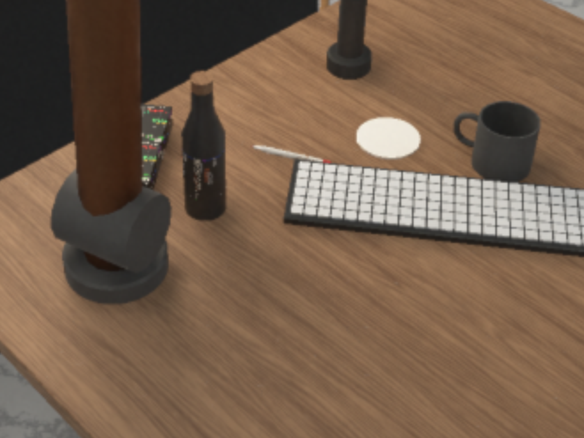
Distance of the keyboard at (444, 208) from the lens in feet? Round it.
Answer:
5
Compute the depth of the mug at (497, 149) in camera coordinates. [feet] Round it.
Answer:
5
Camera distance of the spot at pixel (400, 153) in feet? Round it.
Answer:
6
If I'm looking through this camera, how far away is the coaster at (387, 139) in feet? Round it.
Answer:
6
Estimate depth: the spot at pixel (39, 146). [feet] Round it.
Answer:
7
